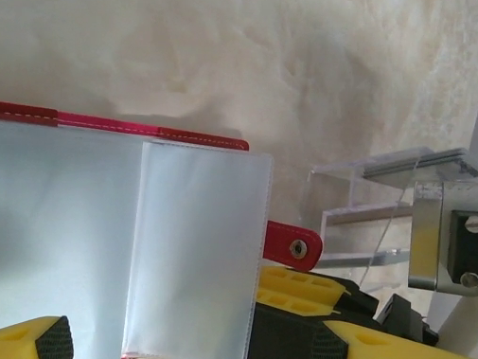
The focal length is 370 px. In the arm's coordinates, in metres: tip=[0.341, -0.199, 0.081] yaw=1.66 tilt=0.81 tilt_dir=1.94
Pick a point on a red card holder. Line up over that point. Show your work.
Red card holder: at (292, 245)
Where the gripper would land: (82, 270)
Error right in the picture ≈ 0.097 m
Error up in the picture ≈ -0.010 m (measured in the arm's xy plane; from this camera angle, the point appears above the landing spot)
Picture right, in the arm's axes = (cos(yaw), sin(yaw)) = (cos(1.66), sin(1.66)) = (-0.089, 0.996)
Picture up, in the arm's axes = (-sin(yaw), cos(yaw)) = (-0.996, -0.089)
Move = error right × picture right + error up × picture up = 0.097 × (-0.089, 0.996) + (-0.010) × (-0.996, -0.089) = (0.001, 0.098) m
Goal = tip + move = (0.341, -0.199) + (0.001, 0.098) = (0.342, -0.101) m
Distance to move = √(0.001² + 0.098²) = 0.098 m
Lined up before the move (within 0.02 m)? 0.098 ≥ 0.02, so no
